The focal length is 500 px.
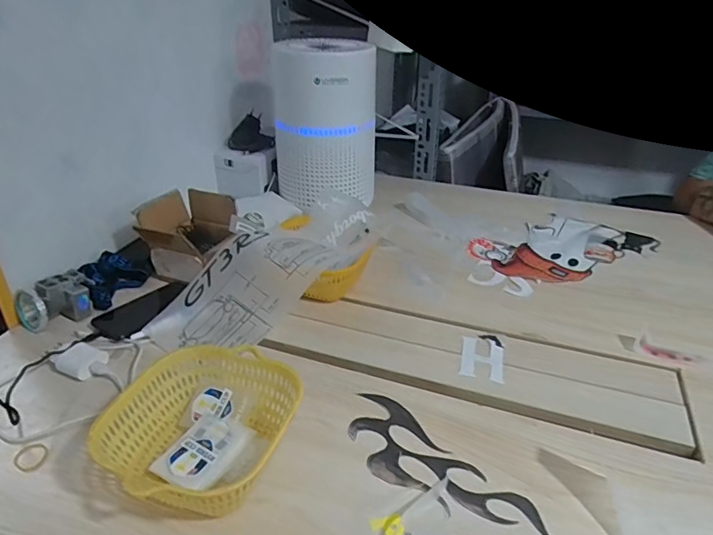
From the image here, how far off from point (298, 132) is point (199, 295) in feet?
1.374

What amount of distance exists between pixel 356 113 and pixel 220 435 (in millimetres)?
692

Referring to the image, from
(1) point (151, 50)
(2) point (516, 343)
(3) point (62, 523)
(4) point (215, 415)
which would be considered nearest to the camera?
(3) point (62, 523)

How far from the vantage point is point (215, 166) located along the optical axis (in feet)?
3.615

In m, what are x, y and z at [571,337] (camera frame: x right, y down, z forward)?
(0.304, 0.098, 0.709)

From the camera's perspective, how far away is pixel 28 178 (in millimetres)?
705

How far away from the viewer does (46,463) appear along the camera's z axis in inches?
19.69

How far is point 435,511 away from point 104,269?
1.976ft

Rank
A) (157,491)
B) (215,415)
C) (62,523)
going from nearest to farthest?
(157,491) → (62,523) → (215,415)

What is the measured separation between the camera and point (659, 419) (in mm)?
568

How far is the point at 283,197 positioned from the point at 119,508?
720 millimetres

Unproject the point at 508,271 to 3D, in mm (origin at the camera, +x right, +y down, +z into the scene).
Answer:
(259, 7, 856)

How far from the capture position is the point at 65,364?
606mm

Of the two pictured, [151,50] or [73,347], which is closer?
[73,347]

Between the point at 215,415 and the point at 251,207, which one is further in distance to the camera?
the point at 251,207

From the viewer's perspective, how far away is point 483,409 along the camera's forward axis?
575 mm

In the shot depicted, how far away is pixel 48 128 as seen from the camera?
2.340 feet

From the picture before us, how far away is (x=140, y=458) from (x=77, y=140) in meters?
0.530

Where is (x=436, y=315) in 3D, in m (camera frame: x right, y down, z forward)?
(0.119, 0.072, 0.747)

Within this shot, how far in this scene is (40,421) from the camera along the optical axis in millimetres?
542

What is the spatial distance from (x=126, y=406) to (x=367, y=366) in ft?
0.923

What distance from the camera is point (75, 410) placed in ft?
1.862

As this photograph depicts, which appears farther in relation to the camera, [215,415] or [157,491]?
[215,415]
